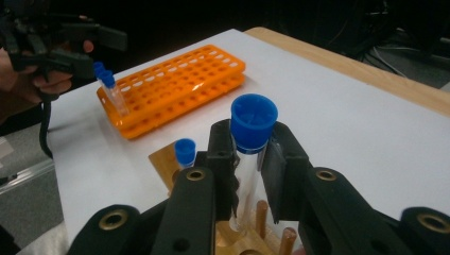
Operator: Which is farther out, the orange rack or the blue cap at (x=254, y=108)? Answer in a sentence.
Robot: Of the orange rack and the blue cap at (x=254, y=108), the more distant from the viewpoint is the orange rack.
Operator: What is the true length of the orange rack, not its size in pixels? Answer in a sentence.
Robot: The actual length of the orange rack is close to 23.9 cm.
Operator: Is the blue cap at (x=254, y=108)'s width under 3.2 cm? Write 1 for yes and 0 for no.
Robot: 1
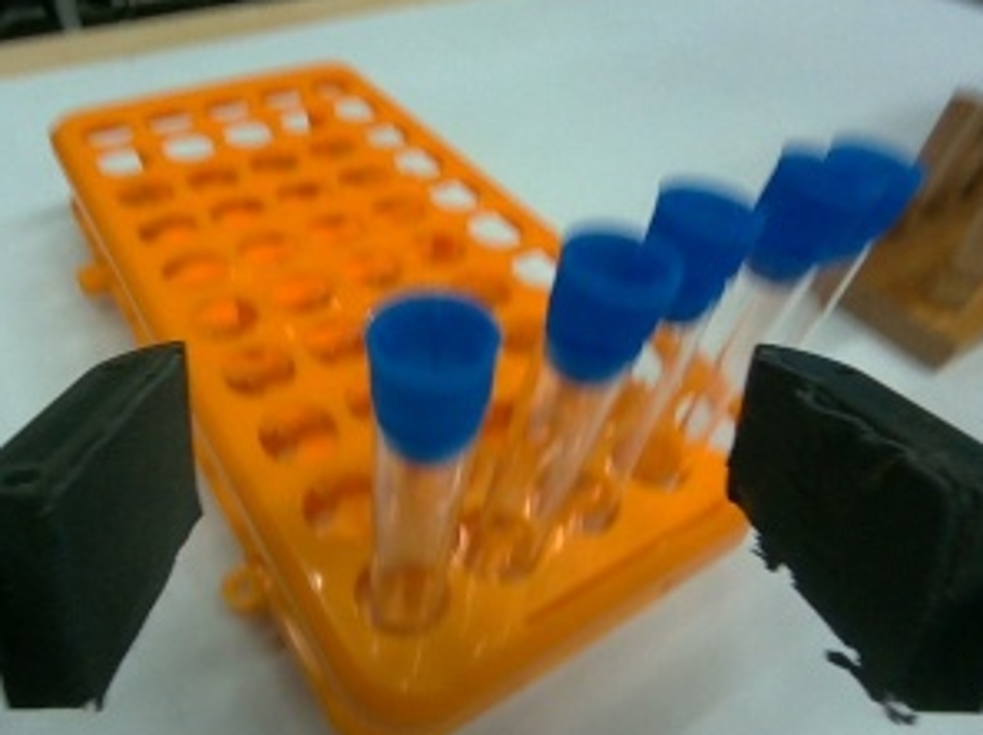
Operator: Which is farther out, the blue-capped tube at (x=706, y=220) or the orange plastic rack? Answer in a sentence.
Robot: Of the blue-capped tube at (x=706, y=220) and the orange plastic rack, the more distant from the viewpoint is the orange plastic rack.
